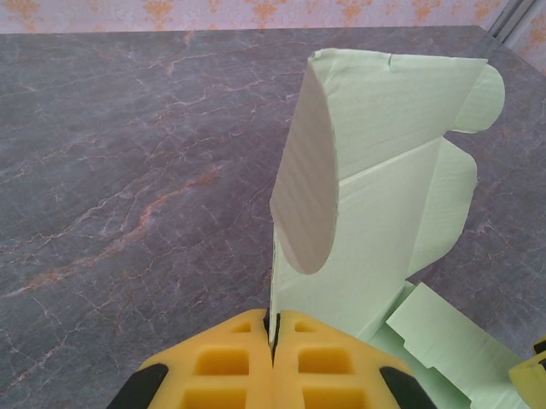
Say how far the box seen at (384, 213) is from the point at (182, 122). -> around 25.1 centimetres
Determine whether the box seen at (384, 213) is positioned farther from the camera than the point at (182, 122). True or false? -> false
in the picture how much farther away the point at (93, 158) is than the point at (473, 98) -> around 13.4 centimetres
